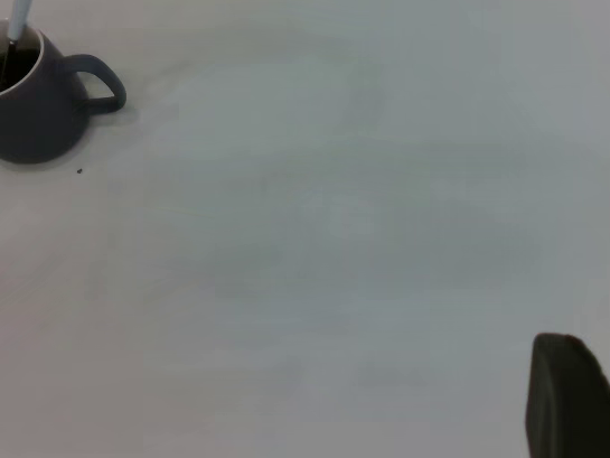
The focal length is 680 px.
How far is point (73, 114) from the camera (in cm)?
57.0
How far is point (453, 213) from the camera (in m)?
0.536
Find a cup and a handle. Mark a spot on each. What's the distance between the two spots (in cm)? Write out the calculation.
Cup: at (48, 108), depth ≈ 54.0 cm
Handle: at (75, 63), depth ≈ 54.4 cm
Difference across the image ≈ 4.1 cm
Depth difference = 54.4 − 54.0 = 0.4 cm
Straight-line distance = √(difference across the image² + depth difference²) = √(4.1² + 0.4²) = 4.1 cm
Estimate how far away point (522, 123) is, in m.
0.577
